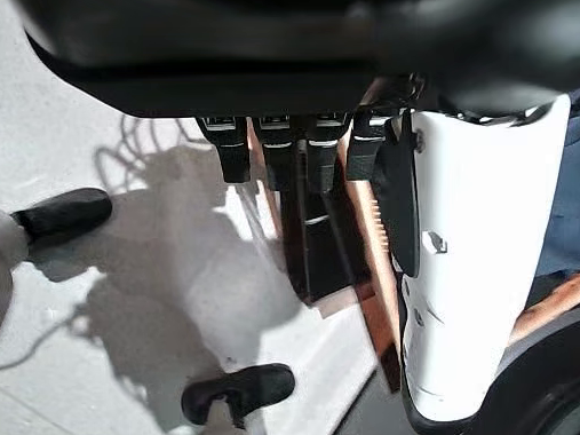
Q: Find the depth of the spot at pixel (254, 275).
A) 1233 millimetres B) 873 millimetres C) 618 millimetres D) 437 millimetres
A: C) 618 millimetres
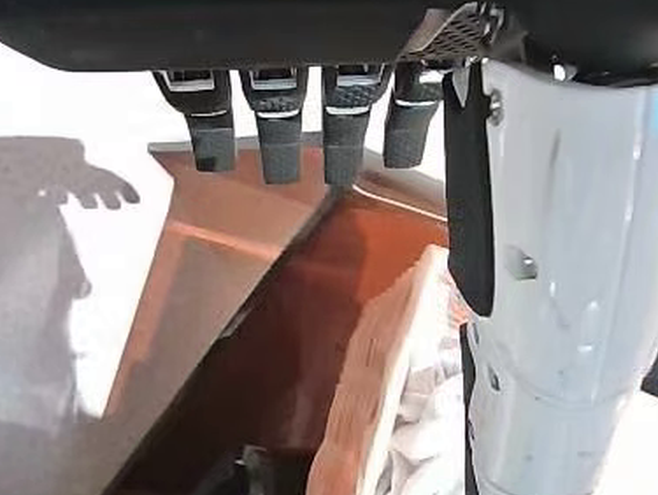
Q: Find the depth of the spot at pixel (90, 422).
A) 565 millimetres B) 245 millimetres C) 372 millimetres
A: A) 565 millimetres
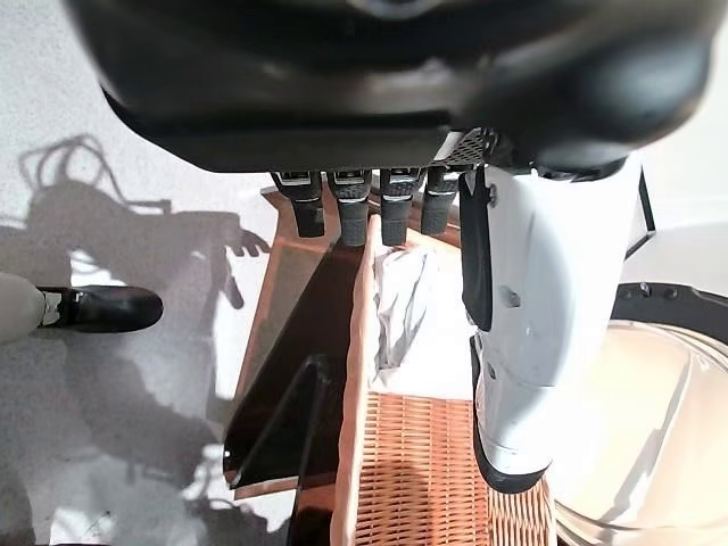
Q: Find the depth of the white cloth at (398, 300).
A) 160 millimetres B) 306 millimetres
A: B) 306 millimetres
